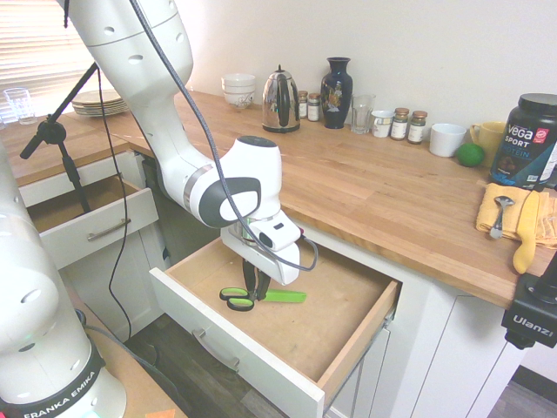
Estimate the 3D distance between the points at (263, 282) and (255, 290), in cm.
6.0
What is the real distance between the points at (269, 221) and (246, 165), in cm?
11.9
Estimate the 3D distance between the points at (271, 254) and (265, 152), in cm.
19.2
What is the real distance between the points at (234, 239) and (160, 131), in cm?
26.8
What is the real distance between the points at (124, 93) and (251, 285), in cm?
45.4
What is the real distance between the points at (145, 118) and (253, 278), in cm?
38.3
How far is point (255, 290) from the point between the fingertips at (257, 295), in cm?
1.2
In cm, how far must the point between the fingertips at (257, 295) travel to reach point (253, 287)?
2.0
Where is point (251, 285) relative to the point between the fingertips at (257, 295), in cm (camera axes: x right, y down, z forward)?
-1.2, -2.6, -1.6
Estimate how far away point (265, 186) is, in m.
0.556
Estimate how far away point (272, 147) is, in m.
0.542
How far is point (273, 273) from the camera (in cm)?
62.4
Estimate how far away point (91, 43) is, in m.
0.344
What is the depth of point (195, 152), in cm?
57.2
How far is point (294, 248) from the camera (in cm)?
59.9
